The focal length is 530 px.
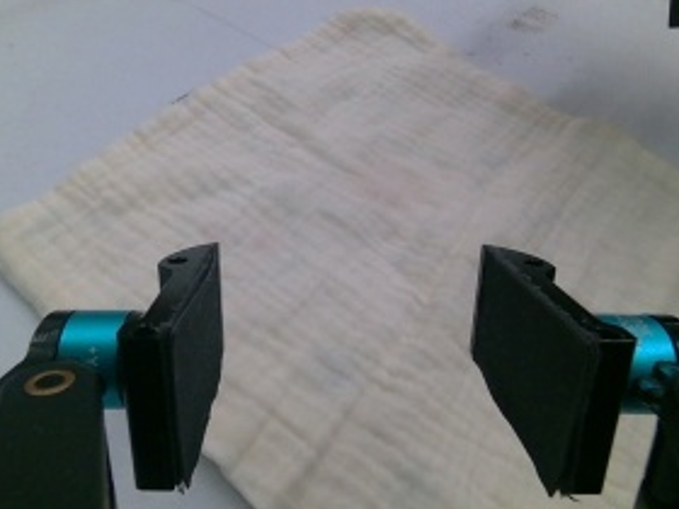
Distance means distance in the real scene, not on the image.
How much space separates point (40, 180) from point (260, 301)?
4.55 inches

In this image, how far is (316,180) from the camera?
259mm

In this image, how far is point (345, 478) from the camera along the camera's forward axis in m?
0.176

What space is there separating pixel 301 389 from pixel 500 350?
0.109m

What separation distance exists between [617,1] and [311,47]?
0.292 m

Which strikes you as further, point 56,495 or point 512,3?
point 512,3

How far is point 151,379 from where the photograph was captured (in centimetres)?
7.2

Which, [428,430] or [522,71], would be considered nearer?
[428,430]

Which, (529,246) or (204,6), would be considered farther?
(204,6)

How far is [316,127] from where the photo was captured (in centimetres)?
28.4

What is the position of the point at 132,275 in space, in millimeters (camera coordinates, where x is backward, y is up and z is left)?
(-206, -8, 84)

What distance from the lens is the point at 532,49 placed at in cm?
38.1

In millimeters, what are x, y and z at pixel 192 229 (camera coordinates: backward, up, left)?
(-226, 11, 64)

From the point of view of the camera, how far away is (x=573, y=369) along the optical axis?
76 mm

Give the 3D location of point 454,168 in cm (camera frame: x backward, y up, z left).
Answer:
(-28.5, 4.6, -6.0)

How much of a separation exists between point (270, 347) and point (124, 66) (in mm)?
189

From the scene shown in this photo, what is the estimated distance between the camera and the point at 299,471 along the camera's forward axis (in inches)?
6.85

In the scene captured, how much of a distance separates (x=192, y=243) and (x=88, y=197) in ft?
0.173

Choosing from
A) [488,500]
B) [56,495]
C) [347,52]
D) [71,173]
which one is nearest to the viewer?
[56,495]

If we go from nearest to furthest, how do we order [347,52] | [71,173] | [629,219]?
[71,173], [629,219], [347,52]

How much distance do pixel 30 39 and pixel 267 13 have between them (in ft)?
0.482

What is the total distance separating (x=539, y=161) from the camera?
30.3 centimetres

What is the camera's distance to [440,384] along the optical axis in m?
0.205
